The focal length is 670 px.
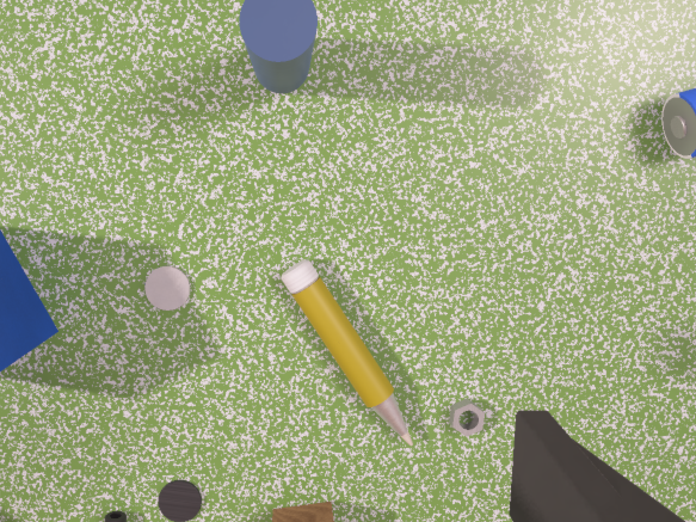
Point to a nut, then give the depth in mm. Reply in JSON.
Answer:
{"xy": [470, 425], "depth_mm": 292}

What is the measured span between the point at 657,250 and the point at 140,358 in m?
0.223

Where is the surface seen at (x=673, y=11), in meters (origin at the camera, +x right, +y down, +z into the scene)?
(0.130, -0.100, 0.280)

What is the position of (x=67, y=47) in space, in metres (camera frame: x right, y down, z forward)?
(-0.112, -0.086, 0.260)

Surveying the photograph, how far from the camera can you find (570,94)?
280mm

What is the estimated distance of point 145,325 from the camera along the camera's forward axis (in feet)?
0.911

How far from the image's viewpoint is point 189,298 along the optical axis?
0.278m

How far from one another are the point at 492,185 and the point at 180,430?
16.8 centimetres

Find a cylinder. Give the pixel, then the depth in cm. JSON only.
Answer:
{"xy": [279, 34], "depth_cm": 19.1}

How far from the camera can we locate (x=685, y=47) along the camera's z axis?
0.282 metres

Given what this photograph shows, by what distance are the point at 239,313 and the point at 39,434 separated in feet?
0.332

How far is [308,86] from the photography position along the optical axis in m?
0.271

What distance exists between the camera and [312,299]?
0.268 metres

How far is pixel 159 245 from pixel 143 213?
0.048 feet

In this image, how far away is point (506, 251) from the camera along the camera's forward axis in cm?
28.7

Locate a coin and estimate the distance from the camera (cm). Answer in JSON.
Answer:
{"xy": [167, 288], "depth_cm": 27.4}

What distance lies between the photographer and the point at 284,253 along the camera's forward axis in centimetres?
27.9

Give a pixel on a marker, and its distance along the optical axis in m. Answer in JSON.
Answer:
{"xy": [344, 344], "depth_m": 0.272}
